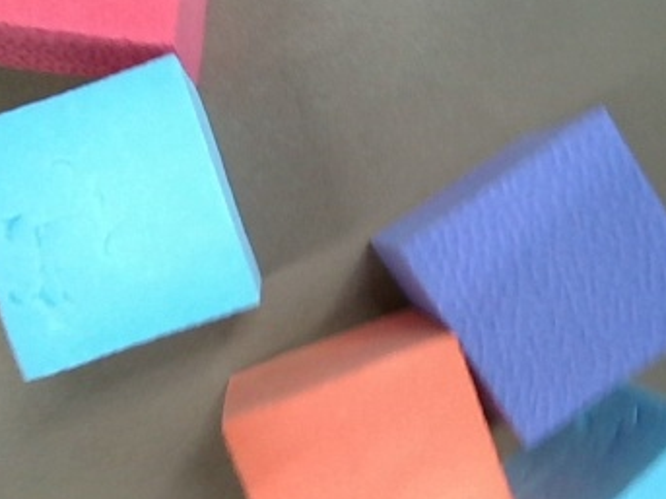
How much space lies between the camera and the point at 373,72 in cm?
23.8

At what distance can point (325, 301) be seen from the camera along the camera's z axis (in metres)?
0.24

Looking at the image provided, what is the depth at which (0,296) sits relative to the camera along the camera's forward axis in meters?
0.18

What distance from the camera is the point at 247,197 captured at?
237mm

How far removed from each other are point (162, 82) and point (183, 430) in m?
0.11

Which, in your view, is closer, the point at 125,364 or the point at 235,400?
the point at 235,400

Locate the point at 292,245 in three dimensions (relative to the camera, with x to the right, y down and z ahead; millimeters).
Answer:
(-13, -1, 238)

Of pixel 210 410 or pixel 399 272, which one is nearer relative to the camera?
pixel 399 272

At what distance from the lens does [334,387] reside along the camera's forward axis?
0.18m

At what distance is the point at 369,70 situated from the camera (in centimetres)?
23.8

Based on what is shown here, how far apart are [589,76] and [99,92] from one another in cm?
15.2

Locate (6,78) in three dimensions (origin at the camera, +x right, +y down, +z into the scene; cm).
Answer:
(-9.9, -5.1, 22.9)

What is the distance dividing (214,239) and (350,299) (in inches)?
2.80

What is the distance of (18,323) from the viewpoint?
0.18 m

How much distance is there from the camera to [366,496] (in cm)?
18.4

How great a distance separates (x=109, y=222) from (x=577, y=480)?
14.5cm

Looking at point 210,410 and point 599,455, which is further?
point 210,410

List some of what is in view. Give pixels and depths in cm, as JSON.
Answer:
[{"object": "purple block", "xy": [548, 270], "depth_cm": 18.5}, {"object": "orange block", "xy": [367, 470], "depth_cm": 18.4}]
